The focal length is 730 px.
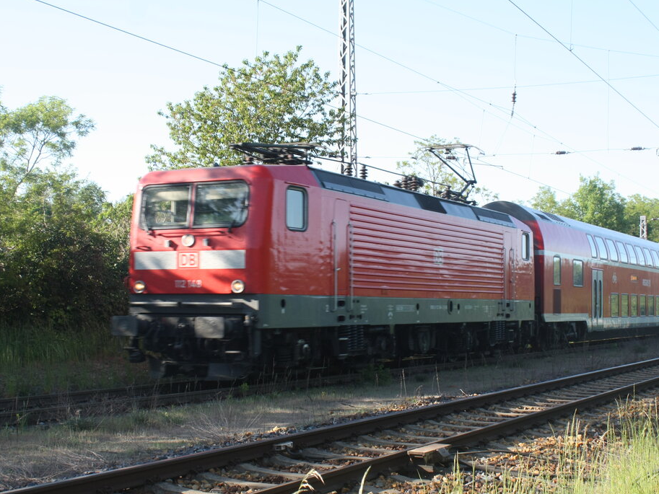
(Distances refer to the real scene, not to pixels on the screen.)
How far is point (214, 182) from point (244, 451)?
18.1ft

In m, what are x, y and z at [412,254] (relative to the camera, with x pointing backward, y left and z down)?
(-13.77, -1.56, 0.14)

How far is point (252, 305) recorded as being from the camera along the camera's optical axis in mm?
10355

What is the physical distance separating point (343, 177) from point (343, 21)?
700 cm

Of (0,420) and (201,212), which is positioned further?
(201,212)

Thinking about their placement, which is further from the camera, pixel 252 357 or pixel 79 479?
pixel 252 357

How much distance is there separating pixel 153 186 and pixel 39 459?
5.78 meters

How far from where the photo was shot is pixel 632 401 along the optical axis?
1025cm

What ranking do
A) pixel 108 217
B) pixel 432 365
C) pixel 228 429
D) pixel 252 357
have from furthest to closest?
pixel 108 217, pixel 432 365, pixel 252 357, pixel 228 429

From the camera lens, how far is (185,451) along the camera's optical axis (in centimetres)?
695

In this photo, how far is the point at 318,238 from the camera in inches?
452

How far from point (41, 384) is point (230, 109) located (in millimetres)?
9693

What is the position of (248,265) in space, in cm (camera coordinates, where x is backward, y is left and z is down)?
(-1043, 115, 27)

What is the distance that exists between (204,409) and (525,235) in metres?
11.4

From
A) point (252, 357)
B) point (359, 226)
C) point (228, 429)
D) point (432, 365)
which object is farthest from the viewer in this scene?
point (432, 365)

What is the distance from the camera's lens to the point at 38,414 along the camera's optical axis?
29.1 feet

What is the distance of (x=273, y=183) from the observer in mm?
10713

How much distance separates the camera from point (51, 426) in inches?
324

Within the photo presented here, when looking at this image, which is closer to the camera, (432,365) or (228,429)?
(228,429)

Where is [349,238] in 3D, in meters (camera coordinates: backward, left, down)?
(-12.15, -0.34, -0.14)

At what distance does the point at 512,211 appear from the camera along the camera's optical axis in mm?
19768

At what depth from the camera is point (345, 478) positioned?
18.9ft

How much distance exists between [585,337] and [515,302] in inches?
247
